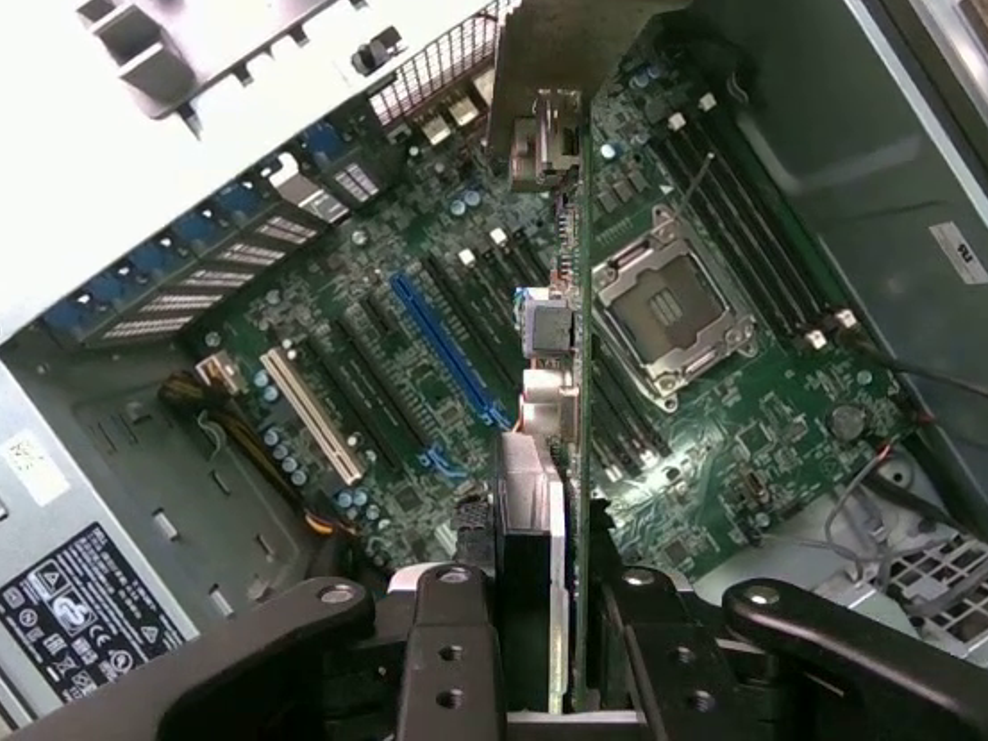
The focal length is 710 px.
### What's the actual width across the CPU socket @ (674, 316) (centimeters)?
~7.7 cm.

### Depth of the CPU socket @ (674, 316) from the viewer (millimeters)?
~395 mm.

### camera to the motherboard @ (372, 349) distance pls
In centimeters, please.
~39.4 cm.

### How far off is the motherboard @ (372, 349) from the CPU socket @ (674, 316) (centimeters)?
~17.0 cm.

